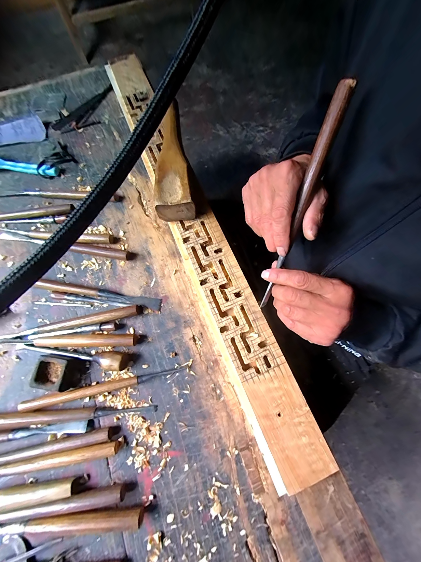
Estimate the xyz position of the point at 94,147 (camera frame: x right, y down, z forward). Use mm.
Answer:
(-259, -299, 447)

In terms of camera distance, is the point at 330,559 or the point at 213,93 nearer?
the point at 330,559

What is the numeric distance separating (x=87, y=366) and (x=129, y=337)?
0.280 feet

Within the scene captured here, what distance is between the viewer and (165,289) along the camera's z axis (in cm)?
35.0

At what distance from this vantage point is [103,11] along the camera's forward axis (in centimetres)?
124.2

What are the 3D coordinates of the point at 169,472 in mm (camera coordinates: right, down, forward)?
(-57, 266, 277)

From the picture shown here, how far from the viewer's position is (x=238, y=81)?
1.286 meters

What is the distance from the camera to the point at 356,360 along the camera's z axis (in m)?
0.394

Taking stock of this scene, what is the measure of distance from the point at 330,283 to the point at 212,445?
273 millimetres

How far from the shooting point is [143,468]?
0.279 m

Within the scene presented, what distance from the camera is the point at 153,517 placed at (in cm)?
26.4

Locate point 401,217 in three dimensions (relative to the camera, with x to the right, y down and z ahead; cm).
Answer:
(19.5, -6.5, 20.4)

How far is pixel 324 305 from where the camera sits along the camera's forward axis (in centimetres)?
23.1

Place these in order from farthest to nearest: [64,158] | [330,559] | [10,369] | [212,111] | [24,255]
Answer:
[212,111], [64,158], [24,255], [10,369], [330,559]

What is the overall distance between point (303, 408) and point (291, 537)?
15.6cm

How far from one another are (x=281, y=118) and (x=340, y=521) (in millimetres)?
1562

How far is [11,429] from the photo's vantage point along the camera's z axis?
0.937ft

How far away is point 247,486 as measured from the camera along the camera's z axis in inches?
10.65

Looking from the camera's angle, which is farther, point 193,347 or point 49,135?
point 49,135

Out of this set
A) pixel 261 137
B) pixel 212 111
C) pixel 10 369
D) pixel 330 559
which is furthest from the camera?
pixel 212 111

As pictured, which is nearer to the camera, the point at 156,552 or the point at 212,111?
the point at 156,552

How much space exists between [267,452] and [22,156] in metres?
0.725

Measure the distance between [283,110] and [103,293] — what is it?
1.474 m
